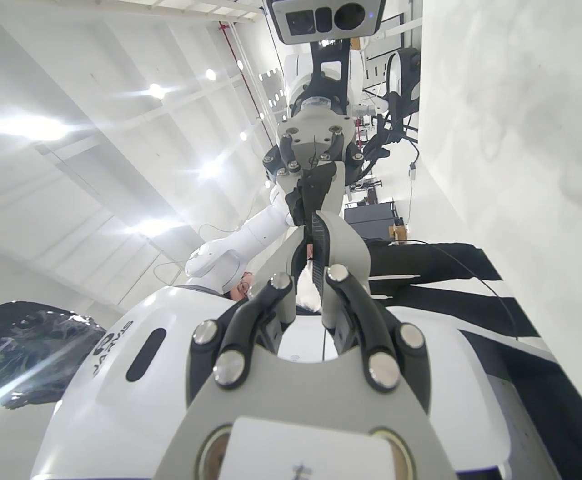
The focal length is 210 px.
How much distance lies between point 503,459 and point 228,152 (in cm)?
613.3

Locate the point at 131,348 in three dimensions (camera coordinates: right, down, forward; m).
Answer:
(-0.270, 0.190, 0.309)

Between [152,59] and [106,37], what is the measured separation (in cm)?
67.0

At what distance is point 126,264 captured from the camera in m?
3.902

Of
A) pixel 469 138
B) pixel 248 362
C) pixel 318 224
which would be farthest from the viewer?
pixel 469 138

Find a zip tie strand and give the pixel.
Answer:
[314, 148]

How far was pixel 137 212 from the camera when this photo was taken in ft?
13.382

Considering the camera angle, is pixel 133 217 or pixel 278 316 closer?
pixel 278 316

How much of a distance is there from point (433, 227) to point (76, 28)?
6190mm

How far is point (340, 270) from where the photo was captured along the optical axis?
3.35 inches

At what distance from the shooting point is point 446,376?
254mm

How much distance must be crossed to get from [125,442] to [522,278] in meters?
0.485

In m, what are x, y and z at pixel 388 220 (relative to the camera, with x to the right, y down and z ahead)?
(1.959, -0.100, 4.957)

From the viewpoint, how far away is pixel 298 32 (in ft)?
0.441

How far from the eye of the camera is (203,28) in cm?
483.0

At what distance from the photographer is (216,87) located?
505.8 centimetres

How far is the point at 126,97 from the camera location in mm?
3668

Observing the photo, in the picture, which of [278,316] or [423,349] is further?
[278,316]
